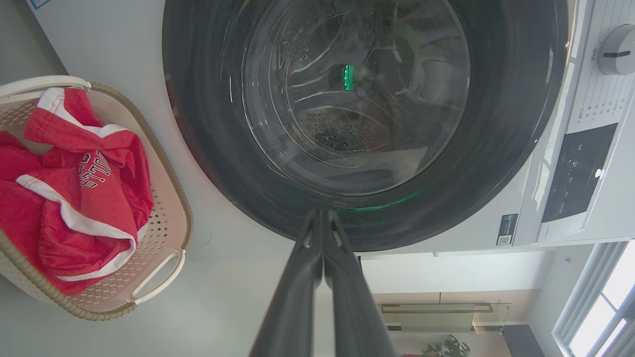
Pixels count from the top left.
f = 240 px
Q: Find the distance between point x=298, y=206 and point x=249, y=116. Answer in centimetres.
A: 13.8 centimetres
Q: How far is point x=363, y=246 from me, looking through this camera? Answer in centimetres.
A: 33.6 centimetres
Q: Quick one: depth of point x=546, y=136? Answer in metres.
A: 0.266 metres
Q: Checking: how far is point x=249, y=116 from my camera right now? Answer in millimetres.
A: 310 millimetres
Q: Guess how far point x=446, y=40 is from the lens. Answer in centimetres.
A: 26.2 centimetres
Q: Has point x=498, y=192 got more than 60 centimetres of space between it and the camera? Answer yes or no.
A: No
